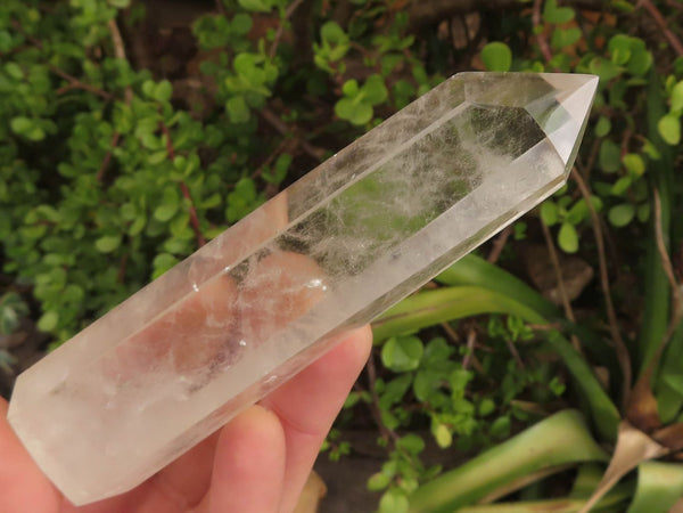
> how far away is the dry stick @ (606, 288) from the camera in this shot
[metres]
0.406 m
